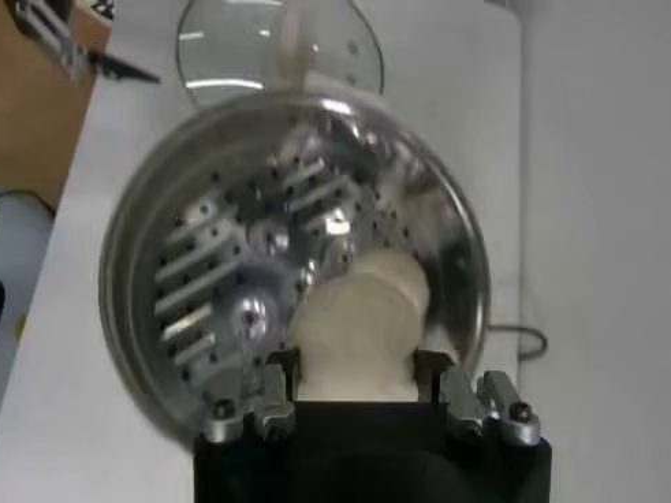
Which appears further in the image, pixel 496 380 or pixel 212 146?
pixel 212 146

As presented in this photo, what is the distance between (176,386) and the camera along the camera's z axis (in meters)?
0.359

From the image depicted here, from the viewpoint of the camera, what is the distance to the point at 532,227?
62.5 cm

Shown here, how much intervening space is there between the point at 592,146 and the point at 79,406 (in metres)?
0.652

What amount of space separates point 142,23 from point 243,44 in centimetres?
13.1

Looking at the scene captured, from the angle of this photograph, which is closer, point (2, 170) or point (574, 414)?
point (574, 414)

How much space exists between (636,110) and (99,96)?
0.627 m

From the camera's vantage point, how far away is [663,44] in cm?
46.7

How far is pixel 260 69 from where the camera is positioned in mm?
598

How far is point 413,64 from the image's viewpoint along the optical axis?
66.0 centimetres

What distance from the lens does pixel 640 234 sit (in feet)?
1.477

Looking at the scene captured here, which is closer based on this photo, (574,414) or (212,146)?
(212,146)

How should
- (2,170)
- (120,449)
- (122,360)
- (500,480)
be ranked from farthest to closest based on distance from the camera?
(2,170) > (120,449) > (122,360) > (500,480)

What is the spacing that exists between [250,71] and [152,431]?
45.4cm

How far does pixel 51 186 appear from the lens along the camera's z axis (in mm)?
1227

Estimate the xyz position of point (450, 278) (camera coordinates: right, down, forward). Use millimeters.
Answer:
(98, 23, 382)

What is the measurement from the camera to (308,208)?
41.2 cm

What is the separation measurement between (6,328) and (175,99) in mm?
696

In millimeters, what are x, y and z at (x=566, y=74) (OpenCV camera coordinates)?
(318, -243, 612)

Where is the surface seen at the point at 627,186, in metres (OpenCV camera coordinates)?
(0.314, -0.070, 0.477)

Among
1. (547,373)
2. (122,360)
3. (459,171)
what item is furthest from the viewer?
(459,171)

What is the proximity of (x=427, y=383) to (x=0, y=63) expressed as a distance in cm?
159.5

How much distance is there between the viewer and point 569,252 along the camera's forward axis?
0.548 meters
